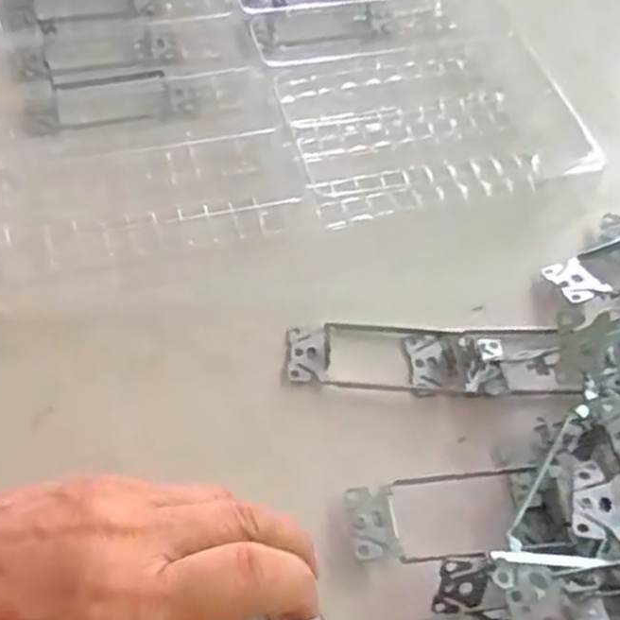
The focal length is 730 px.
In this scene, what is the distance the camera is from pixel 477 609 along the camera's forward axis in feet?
1.005

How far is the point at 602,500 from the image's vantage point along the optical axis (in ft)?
1.026

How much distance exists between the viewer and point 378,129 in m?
0.451

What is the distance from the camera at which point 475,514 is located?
1.091ft

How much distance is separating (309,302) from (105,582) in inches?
7.79

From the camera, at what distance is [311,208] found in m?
0.416

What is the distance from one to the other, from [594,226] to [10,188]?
33.0 centimetres

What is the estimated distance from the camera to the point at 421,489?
0.332 metres

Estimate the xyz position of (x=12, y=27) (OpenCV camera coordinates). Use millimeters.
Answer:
(-202, -193, 477)

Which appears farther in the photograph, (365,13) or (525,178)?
(365,13)

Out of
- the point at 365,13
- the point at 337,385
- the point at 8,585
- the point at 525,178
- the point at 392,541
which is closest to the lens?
the point at 8,585

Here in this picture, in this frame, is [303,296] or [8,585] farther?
[303,296]

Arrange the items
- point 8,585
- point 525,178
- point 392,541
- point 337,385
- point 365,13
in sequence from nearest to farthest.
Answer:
point 8,585 → point 392,541 → point 337,385 → point 525,178 → point 365,13

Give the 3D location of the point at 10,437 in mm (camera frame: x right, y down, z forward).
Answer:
(-142, 60, 331)

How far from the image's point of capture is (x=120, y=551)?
0.226 m

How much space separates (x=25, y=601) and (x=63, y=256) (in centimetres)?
21.5

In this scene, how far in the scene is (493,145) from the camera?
0.464 m

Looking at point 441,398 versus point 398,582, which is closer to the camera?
point 398,582

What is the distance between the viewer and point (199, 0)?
0.501 metres

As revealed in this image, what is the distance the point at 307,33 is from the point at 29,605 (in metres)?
0.399

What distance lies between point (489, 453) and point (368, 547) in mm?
81

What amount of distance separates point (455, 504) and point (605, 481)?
6.1 centimetres

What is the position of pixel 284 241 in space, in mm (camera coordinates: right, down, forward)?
(-14, -38, 404)
